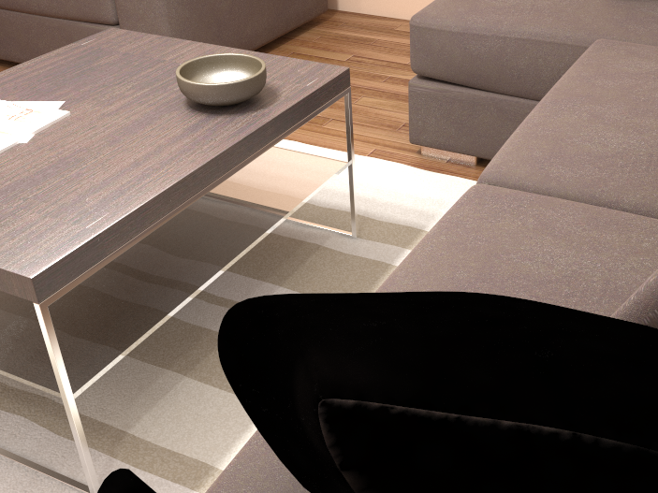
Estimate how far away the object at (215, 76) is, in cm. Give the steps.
Edges: (177, 83), (266, 76)
True size ≈ 22.4 cm
Size in pixels = √((266 − 177)² + (83 − 76)²) = 89 px
Focal length ≈ 830 px
Distance = focal length × true size ÷ size in pixels = 830 × 22.4 ÷ 89 = 208.9 cm
